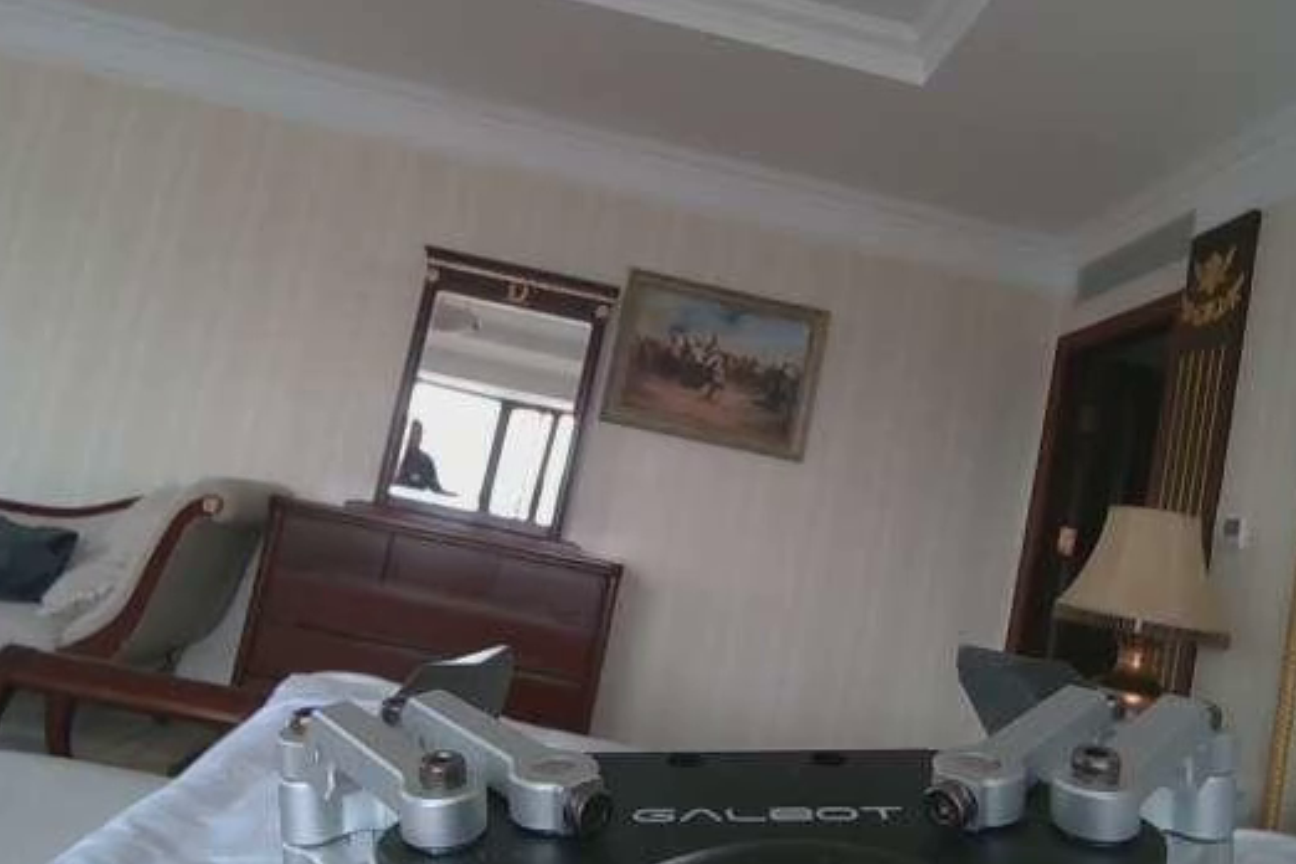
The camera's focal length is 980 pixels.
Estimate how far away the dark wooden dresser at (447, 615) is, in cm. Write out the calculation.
Real span ≈ 113.9 cm
Edges: (255, 589), (607, 637)
Apparent span = √((607 - 255)² + (637 - 589)²) = 355 px
Depth = focal length · real span / apparent span = 980 · 113.9 / 355 = 314.4 cm
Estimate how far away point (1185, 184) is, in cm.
318.8
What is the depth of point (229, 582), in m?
3.319
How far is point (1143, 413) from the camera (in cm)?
332.2
